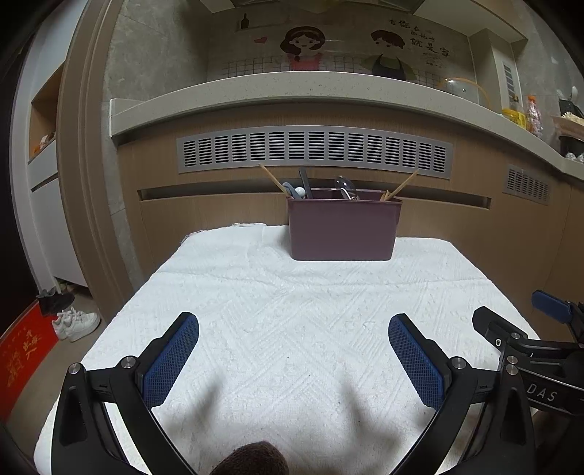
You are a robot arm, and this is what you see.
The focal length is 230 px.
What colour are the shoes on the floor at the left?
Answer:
The shoes in plain view are white.
i need the depth for the white cloth at (292, 311)
Measure in inches. Number only.
Answer:
10
Quick one: depth of the metal spoon at (346, 188)? Measure in inches. Number only.
Answer:
14
Distance of the maroon utensil holder at (343, 228) from the lens? Measure in inches. Number only.
Answer:
13
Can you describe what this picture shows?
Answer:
A robot gripper's black fingers with blue pads reach over a white-covered table holding a dark bin of utensils, with a wood-coloured panel and a grey ledge behind it and shoes on the floor to the left.
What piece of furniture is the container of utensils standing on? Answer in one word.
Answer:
Table
